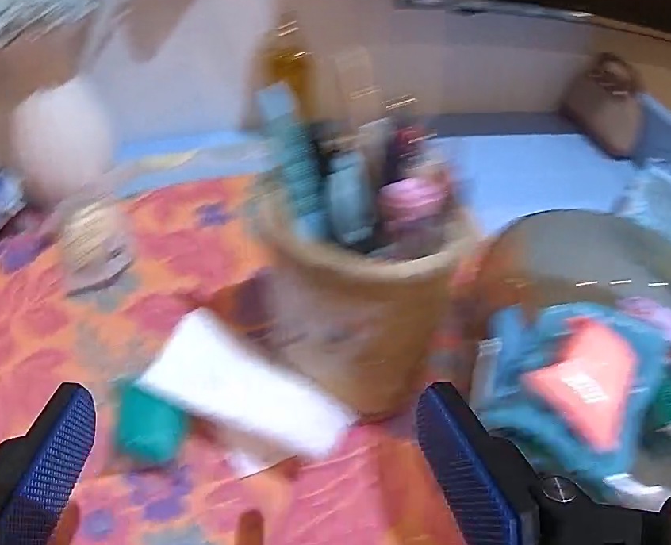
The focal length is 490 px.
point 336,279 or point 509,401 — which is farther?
point 509,401

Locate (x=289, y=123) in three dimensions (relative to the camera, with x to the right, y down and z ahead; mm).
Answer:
(-19, -64, 204)

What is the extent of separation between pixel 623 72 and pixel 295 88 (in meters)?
0.392

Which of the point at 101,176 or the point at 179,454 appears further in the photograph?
the point at 101,176

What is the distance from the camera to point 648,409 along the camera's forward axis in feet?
0.656

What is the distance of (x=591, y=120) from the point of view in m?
0.525

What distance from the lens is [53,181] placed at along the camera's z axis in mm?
346

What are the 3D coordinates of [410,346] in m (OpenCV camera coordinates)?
(0.035, 0.033, 0.220)

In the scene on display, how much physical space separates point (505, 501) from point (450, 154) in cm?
44.8

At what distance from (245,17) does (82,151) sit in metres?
0.203

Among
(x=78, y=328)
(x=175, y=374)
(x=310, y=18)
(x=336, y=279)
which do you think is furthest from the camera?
(x=310, y=18)

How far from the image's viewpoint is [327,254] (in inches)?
7.49

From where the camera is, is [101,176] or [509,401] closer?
[509,401]

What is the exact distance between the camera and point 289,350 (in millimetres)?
237

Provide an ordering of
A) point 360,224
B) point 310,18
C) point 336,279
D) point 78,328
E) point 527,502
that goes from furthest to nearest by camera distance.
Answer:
1. point 310,18
2. point 78,328
3. point 360,224
4. point 336,279
5. point 527,502

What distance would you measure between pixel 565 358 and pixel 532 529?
161 mm

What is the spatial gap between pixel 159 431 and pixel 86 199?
198 millimetres

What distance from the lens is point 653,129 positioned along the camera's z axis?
0.465m

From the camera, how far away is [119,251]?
0.327 meters

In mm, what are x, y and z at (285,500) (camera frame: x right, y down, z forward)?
(-22, 117, 231)

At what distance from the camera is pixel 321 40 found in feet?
1.490

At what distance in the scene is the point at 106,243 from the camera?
1.043ft

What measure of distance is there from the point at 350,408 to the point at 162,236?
0.681 ft
